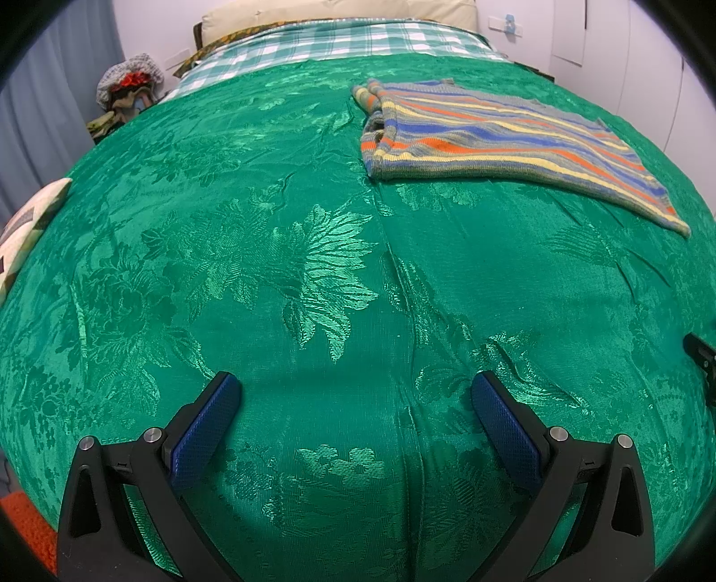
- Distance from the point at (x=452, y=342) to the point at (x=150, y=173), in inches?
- 11.7 inches
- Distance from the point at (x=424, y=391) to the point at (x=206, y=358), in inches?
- 3.1 inches
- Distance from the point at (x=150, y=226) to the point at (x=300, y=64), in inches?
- 30.6 inches
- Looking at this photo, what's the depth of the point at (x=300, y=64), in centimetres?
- 58.5 centimetres
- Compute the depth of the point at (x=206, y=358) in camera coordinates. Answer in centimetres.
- 8.9 centimetres
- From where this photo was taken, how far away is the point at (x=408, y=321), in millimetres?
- 97 millimetres
